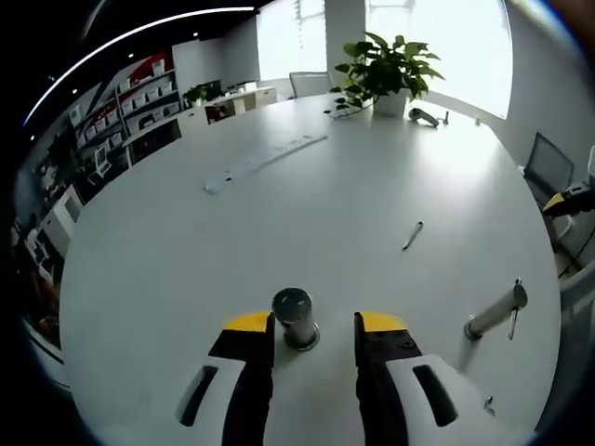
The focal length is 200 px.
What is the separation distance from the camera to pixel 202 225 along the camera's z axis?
0.23 meters

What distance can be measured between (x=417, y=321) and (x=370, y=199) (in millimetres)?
166

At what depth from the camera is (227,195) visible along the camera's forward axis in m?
0.28

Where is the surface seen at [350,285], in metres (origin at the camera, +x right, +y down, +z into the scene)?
(0.034, 0.051, 0.166)

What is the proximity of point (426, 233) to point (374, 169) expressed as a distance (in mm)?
152

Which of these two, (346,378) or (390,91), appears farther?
(390,91)

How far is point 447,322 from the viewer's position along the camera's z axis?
0.13m

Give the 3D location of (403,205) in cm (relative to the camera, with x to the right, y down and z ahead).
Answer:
(12.3, -2.9, 24.1)

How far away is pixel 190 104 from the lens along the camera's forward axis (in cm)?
216.9

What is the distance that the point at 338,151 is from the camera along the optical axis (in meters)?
0.36

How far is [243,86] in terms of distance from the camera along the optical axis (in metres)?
2.70

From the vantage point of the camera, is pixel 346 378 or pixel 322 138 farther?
pixel 322 138

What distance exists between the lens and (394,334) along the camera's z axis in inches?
3.28

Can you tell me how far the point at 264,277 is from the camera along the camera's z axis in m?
0.17

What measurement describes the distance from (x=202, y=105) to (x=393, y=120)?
2758mm

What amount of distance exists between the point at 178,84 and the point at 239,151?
16.111 ft

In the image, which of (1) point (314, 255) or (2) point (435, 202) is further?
(2) point (435, 202)

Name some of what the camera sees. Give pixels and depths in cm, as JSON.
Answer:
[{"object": "loose cotter pin", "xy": [414, 235], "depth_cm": 20.1}]
